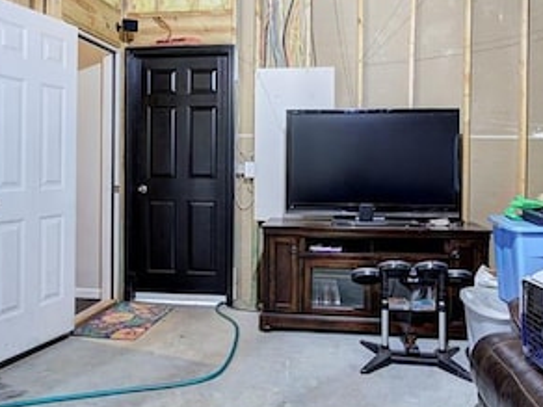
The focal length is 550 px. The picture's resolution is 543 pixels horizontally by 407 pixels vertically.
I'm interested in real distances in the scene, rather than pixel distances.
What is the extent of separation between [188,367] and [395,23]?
292cm

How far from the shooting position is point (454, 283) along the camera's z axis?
11.5ft

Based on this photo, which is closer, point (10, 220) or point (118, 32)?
point (10, 220)

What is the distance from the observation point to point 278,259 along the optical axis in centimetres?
391

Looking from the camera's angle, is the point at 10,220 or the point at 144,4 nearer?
the point at 10,220

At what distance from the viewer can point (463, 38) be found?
13.6ft

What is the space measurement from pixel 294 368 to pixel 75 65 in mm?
2386

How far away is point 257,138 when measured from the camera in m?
4.38

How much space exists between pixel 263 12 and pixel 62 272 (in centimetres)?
249

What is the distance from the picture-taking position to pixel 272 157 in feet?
14.3

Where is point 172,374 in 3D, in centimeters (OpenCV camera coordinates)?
(-55, 93, 309)

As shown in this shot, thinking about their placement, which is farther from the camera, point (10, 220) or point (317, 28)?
point (317, 28)

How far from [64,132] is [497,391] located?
9.44ft

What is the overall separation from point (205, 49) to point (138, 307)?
2.15 m

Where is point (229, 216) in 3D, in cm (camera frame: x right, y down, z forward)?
(-34, 10, 453)

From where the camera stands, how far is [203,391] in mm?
2874

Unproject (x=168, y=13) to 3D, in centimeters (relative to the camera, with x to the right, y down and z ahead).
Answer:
(-86, -158, 452)

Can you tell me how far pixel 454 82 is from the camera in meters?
4.19

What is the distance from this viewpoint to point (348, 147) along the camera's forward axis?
13.0 feet

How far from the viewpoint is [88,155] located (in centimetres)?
474

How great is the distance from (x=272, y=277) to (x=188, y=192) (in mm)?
1135
